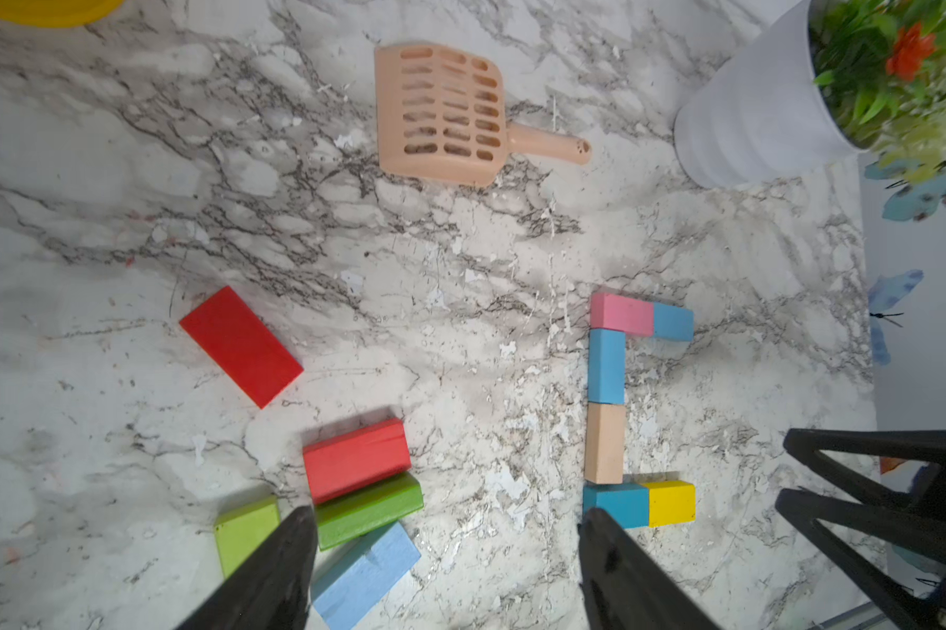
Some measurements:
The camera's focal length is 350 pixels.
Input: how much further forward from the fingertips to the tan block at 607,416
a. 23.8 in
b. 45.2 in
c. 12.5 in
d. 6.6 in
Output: d. 6.6 in
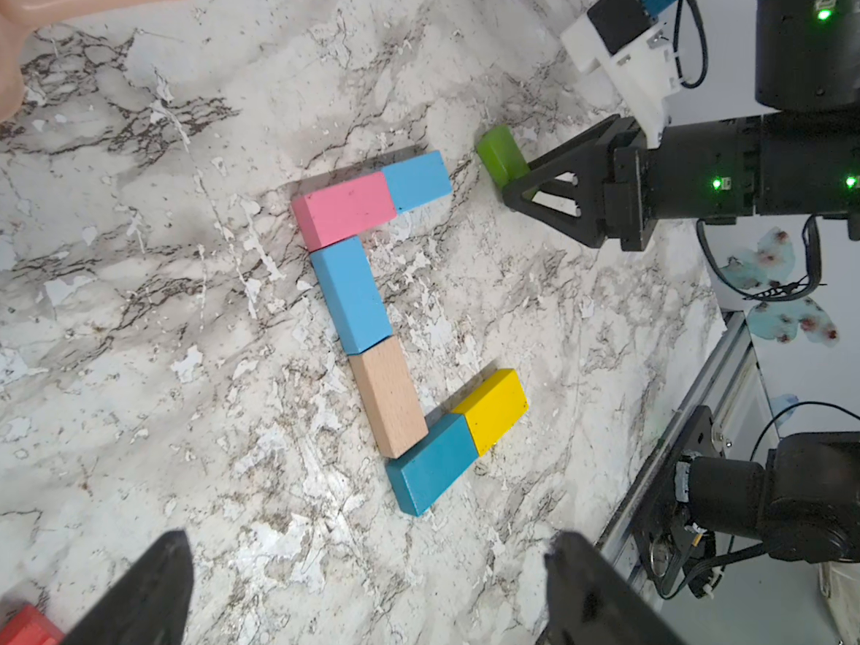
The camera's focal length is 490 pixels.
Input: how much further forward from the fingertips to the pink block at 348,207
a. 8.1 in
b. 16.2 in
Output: a. 8.1 in
